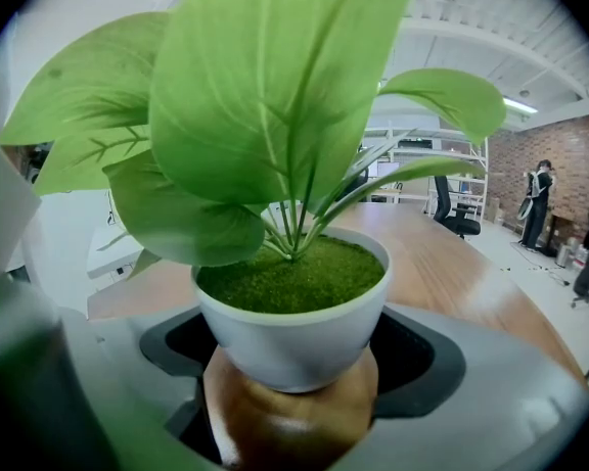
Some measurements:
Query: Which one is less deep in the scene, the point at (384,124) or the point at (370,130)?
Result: The point at (370,130).
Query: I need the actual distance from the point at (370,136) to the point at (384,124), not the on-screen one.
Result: Approx. 1.0 metres.
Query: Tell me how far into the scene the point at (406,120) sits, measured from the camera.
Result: Approx. 2.7 metres.
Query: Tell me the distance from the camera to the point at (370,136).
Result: Approx. 2.7 metres.
